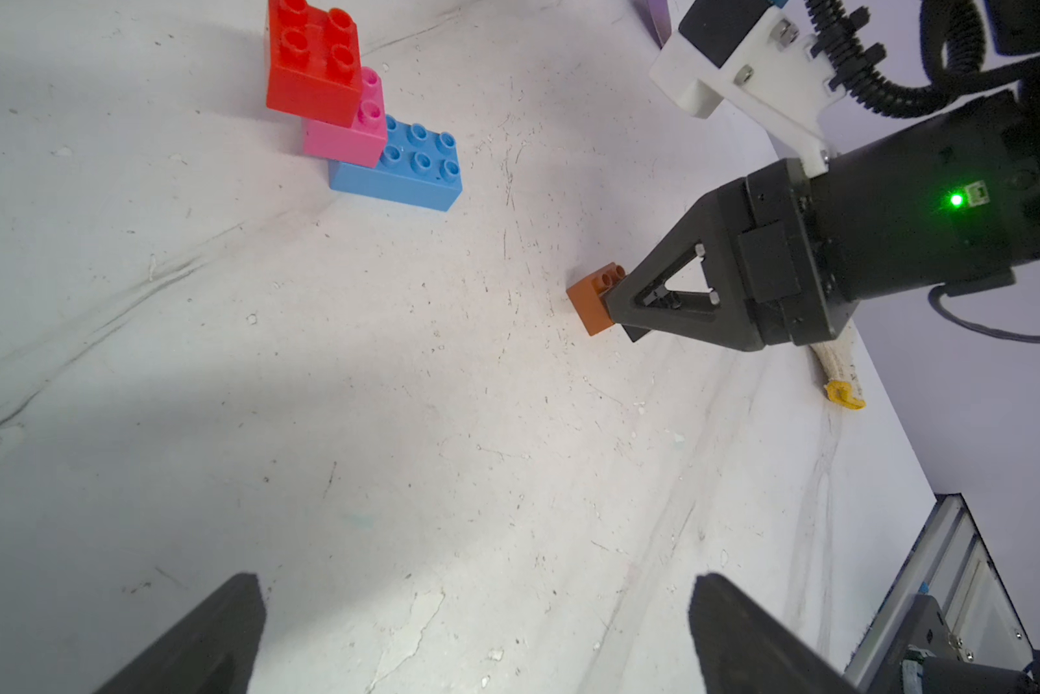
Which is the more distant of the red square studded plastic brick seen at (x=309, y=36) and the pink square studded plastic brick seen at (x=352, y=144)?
pink square studded plastic brick

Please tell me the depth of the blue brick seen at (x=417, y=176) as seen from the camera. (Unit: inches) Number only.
8.5

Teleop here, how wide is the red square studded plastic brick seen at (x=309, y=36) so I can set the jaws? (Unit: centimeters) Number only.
3.2

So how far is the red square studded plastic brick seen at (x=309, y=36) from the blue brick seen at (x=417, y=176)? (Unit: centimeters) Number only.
7.0

